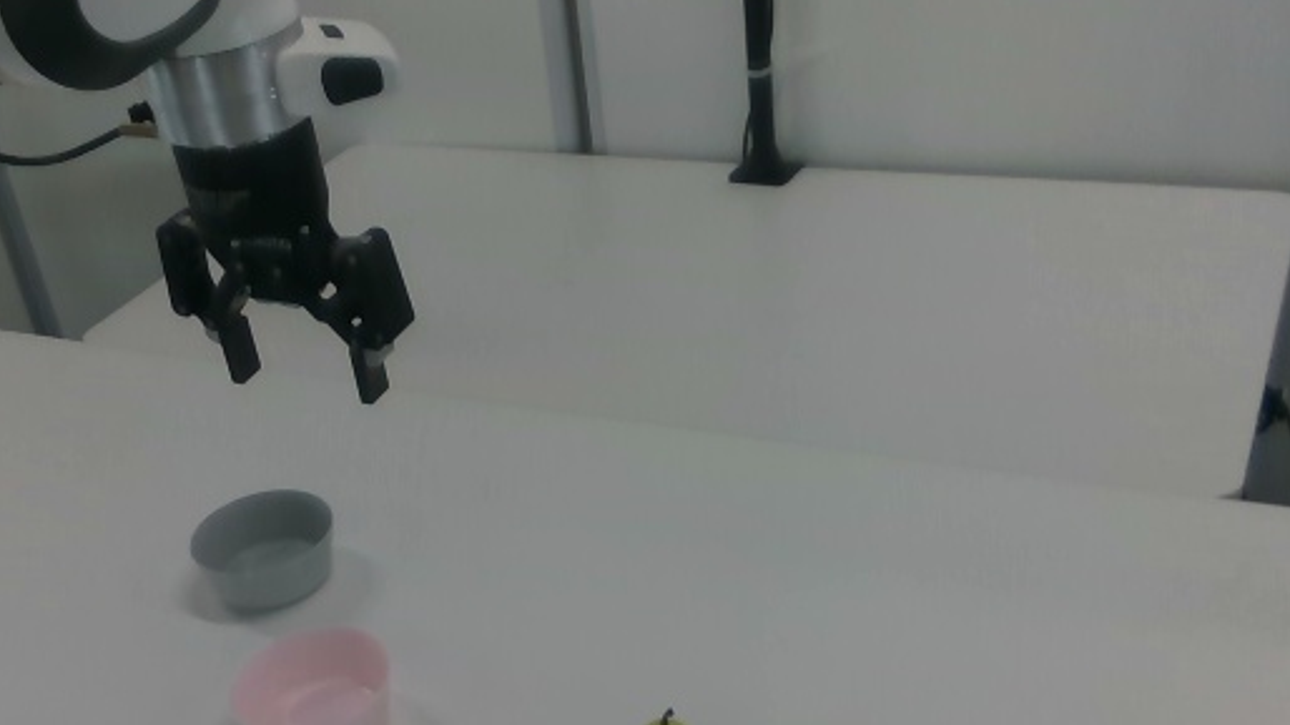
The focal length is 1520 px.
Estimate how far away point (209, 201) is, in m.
0.803
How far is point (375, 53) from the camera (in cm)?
78.5
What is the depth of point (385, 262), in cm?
83.2
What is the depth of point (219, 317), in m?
0.890
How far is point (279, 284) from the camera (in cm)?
84.2
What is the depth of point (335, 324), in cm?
85.1
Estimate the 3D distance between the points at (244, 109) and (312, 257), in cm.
9.5
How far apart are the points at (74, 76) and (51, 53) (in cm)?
1.6
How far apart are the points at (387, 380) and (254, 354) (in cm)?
10.0
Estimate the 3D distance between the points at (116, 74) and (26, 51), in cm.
4.3
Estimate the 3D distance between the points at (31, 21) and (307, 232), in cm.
20.3
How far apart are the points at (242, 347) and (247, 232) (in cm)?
12.0
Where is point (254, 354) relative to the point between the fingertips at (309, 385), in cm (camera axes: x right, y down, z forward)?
-3.6, -2.0, 1.8
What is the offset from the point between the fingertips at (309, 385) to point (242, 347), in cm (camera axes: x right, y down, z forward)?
-4.2, -2.3, 0.6
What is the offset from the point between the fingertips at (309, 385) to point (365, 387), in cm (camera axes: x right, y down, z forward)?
3.7, 0.4, -3.5
